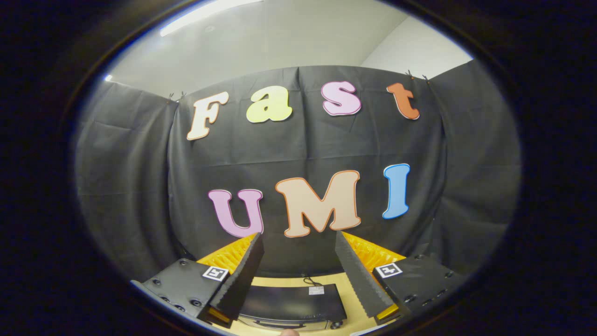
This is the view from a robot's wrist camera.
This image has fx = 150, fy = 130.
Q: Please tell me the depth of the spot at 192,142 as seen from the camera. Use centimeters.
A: 67.1
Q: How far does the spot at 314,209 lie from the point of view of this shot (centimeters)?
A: 62.5
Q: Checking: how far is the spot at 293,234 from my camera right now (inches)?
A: 24.8
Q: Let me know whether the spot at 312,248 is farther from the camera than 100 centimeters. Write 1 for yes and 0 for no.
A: 0
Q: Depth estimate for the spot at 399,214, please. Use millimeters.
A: 630
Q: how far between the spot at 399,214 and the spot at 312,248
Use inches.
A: 18.5
